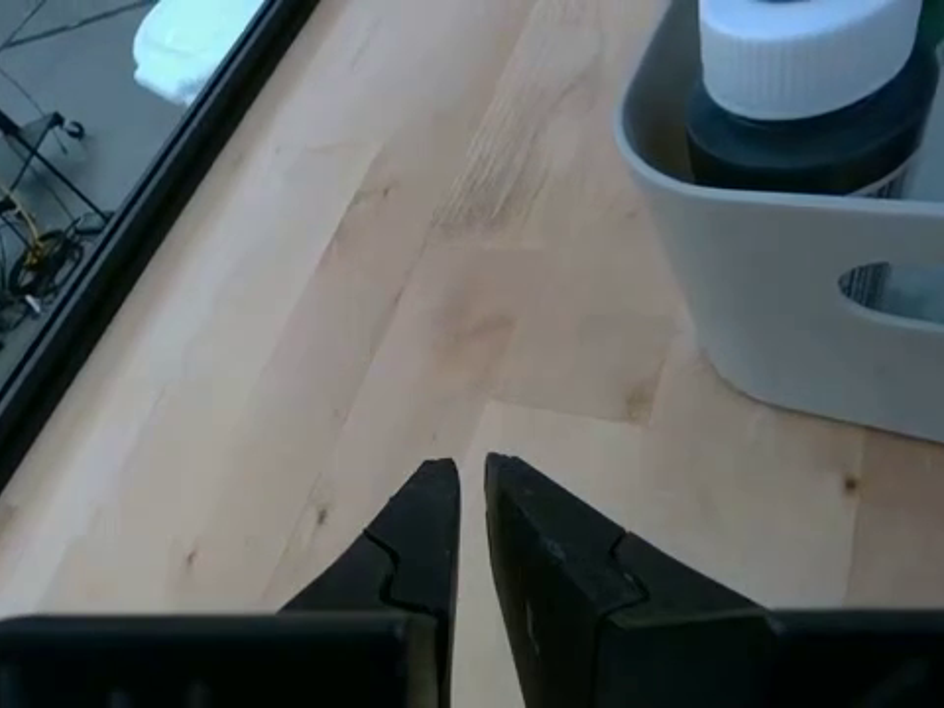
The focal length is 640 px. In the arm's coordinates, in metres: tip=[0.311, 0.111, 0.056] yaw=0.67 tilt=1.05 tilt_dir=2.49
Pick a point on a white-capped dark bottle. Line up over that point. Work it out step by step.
White-capped dark bottle: pixel (811, 89)
Where the gripper would land: (553, 583)
Gap right in the picture ≈ 0.065 m
Gap up in the picture ≈ 0.035 m
Picture right, in the arm's axes = (cos(yaw), sin(yaw)) = (cos(0.67), sin(0.67)) = (0.784, 0.621)
Picture up, in the arm's axes = (-sin(yaw), cos(yaw)) = (-0.621, 0.784)
Move = gap right × picture right + gap up × picture up = 0.065 × (0.784, 0.621) + 0.035 × (-0.621, 0.784) = (0.029, 0.068) m
New position = tip + move = (0.311, 0.111) + (0.029, 0.068) = (0.340, 0.179) m
Distance to move = √(0.029² + 0.068²) = 0.074 m
Lined up before the move (within 0.02 m)? 0.074 ≥ 0.02, so no
